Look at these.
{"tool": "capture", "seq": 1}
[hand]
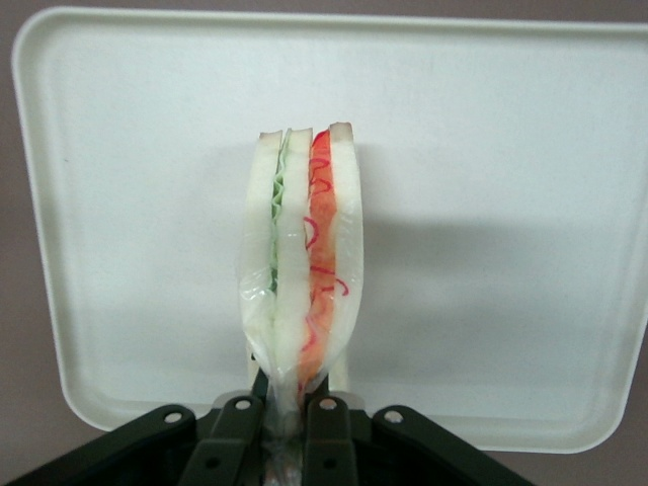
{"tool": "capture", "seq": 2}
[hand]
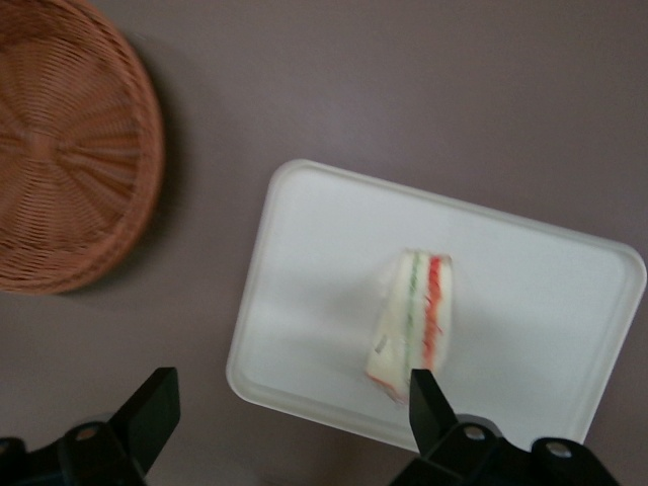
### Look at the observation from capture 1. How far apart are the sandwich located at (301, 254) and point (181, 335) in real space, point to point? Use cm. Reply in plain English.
It's about 16.4 cm.

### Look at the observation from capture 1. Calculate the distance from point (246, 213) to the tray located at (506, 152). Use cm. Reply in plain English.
~16.2 cm

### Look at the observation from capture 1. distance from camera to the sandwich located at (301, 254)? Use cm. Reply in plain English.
It's 14.0 cm away.

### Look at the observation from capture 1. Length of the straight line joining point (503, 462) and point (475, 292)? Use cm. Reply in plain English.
Best guess: 13.5 cm.

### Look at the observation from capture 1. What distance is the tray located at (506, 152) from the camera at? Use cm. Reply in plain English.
Roughly 22.8 cm from the viewpoint.

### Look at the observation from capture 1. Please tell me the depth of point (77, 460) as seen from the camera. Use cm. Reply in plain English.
It's 9.3 cm away.

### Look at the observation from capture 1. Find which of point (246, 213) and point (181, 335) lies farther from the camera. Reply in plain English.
Point (181, 335) is farther.

